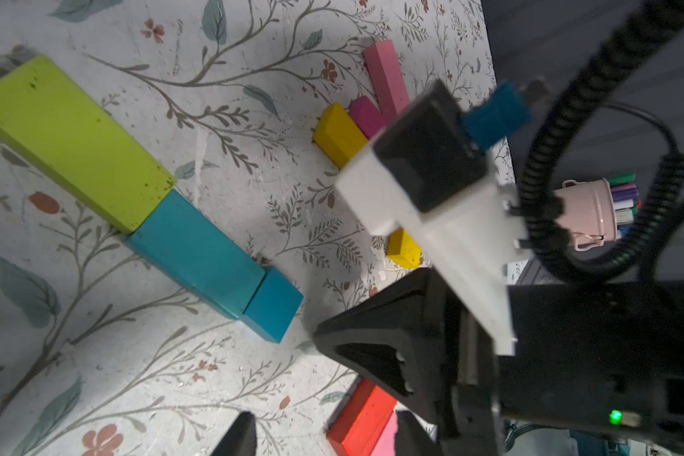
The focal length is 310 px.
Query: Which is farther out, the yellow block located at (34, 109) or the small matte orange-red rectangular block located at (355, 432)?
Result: The small matte orange-red rectangular block
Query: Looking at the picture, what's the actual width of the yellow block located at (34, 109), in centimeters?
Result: 3.1 cm
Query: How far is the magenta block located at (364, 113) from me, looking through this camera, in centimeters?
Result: 24.0 cm
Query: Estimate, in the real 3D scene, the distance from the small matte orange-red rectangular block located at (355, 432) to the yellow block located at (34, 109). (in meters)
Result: 0.226 m
